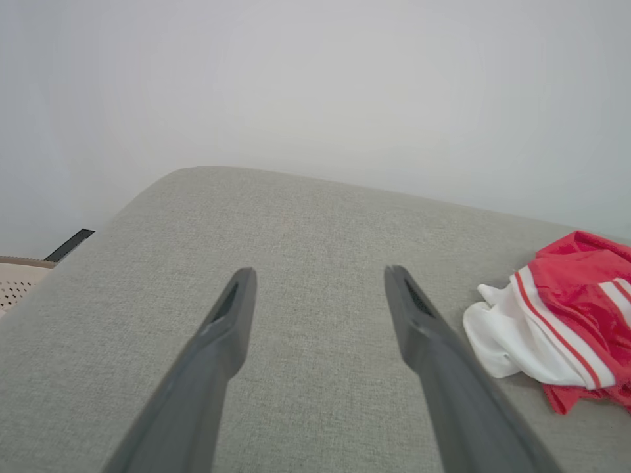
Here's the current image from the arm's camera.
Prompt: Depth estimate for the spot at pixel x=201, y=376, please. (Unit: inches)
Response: 2.6 inches

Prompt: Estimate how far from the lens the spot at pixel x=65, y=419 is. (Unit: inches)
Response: 7.8 inches

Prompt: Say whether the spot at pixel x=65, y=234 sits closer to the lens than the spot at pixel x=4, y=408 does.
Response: no

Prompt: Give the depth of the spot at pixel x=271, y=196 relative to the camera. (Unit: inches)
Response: 16.8 inches

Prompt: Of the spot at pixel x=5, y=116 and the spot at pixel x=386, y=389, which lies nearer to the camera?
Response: the spot at pixel x=386, y=389

